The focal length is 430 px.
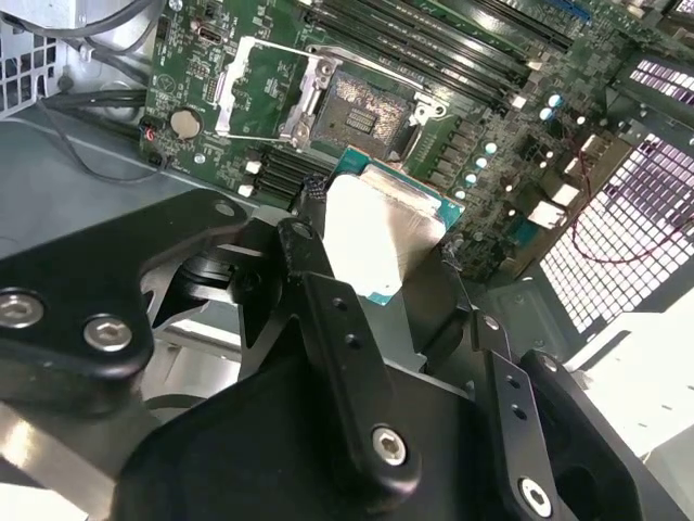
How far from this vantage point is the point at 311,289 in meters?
0.086

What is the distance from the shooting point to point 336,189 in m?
0.138

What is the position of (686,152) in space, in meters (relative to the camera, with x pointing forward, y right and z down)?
(0.238, 0.191, -0.059)

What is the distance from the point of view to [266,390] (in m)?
0.071

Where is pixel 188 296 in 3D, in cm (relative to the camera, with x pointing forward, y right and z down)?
(10.4, -3.8, 0.9)

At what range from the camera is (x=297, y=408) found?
70 millimetres

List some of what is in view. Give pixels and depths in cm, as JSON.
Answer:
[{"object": "green board", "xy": [205, 65], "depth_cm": 28.4}]

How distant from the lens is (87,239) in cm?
7.5

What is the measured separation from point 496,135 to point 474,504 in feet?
0.930

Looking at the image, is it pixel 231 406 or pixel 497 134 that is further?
pixel 497 134

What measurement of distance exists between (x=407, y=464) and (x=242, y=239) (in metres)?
0.065

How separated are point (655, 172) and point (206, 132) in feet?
0.964

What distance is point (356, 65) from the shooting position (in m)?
0.279

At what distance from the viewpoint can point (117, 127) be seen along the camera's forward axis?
323 millimetres

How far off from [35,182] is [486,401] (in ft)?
0.944

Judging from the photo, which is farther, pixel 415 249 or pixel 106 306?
pixel 415 249

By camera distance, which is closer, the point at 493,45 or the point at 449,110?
the point at 493,45

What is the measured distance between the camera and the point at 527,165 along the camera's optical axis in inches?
12.54
